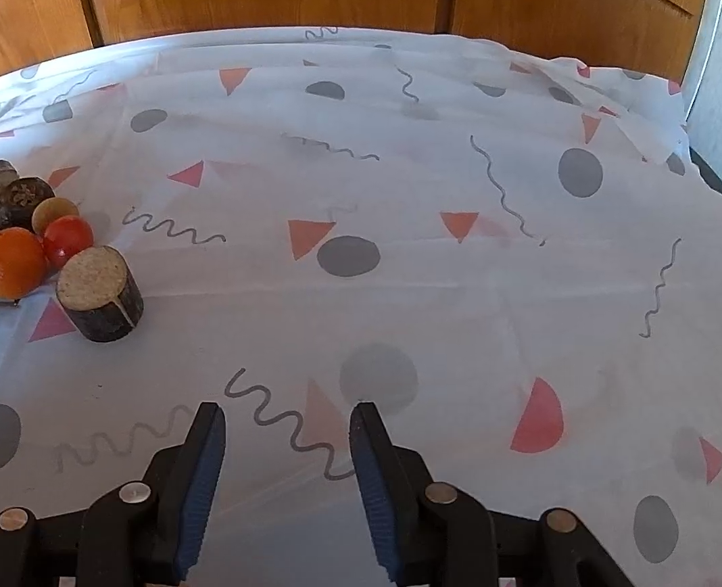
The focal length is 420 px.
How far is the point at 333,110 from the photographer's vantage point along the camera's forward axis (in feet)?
0.939

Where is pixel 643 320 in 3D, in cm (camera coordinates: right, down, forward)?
(16.2, 1.4, 19.5)

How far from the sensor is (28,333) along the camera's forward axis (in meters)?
0.152

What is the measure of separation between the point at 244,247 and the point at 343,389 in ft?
0.296

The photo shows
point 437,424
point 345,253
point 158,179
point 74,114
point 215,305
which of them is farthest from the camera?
point 74,114

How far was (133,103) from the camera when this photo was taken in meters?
0.275

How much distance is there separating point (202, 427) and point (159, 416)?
59mm

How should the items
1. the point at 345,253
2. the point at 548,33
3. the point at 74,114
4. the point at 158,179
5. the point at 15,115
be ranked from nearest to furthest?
1. the point at 345,253
2. the point at 158,179
3. the point at 74,114
4. the point at 15,115
5. the point at 548,33

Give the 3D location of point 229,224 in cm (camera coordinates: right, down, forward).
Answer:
(-6.9, -3.7, 21.2)

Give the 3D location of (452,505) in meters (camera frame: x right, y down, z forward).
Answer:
(0.020, 0.042, 0.075)

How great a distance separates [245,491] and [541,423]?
118mm

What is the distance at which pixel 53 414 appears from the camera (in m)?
0.131

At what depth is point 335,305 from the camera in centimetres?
18.3

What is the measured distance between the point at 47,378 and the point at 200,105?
0.764ft

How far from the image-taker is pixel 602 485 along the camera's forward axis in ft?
0.452

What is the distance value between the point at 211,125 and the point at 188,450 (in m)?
0.255

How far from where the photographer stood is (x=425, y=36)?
378 mm

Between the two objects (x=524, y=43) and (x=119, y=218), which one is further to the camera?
(x=524, y=43)

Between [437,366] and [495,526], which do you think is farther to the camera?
[437,366]

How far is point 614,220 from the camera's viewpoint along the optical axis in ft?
0.747

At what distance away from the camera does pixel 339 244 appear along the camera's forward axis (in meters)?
0.208

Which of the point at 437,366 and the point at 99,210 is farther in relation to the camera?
the point at 99,210

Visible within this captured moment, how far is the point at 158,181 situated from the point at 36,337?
0.410 feet
